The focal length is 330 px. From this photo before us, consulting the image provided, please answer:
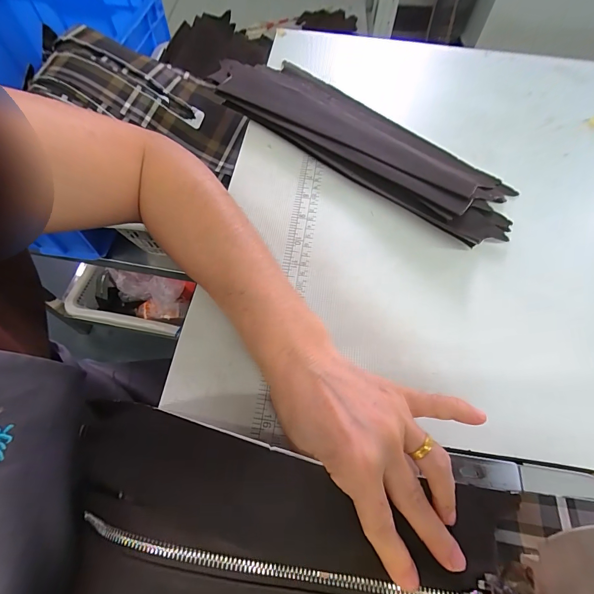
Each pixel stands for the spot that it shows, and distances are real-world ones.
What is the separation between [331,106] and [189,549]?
0.402 meters

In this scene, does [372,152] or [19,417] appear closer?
[19,417]

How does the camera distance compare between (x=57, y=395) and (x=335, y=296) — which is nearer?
(x=57, y=395)

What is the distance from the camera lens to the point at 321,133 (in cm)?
33.4

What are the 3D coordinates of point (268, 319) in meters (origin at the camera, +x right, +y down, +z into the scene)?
(-0.018, 0.014, 0.216)

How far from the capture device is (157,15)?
2.120ft

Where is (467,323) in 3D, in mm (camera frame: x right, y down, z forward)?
(137, 21, 268)

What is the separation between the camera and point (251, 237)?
0.798 ft

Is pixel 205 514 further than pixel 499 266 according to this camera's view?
No

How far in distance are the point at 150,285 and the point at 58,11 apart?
23.16 inches

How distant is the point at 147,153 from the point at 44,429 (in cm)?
19.4

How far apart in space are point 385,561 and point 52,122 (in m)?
0.318

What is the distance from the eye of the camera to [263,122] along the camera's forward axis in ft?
1.146

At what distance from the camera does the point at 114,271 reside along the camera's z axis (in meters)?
0.853

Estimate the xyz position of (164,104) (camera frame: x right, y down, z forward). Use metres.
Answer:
(-0.186, -0.270, 0.470)

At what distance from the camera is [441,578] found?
18.5cm

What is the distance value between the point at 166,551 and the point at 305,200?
0.923ft

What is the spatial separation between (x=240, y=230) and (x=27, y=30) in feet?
2.904

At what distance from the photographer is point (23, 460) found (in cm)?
17.3

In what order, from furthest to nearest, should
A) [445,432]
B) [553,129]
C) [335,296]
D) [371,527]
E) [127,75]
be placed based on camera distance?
[127,75] > [553,129] > [335,296] > [445,432] > [371,527]

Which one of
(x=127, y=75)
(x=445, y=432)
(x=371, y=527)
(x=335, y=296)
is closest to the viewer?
(x=371, y=527)

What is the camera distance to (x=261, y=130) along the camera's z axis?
35.5 cm

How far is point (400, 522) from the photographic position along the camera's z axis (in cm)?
18.6
